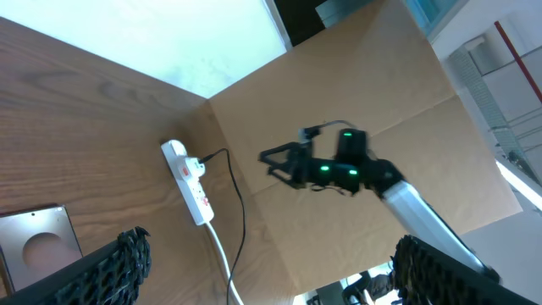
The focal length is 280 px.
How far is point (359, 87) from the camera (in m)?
0.931
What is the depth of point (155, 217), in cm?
51.5
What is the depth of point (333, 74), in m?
0.950
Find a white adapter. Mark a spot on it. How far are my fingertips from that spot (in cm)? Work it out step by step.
Where the fingertips would meet: at (269, 249), depth: about 9.5 cm
White adapter: at (187, 169), depth: about 60.9 cm
Forward = object depth - fingertip depth = 60.9 - 9.5 = 51.4 cm
Right of the fingertips: about -18.8 cm
Down from the fingertips: about 0.3 cm
Total distance = sqrt(forward^2 + right^2 + down^2) = sqrt(51.4^2 + (-18.8)^2 + 0.3^2) = 54.7 cm
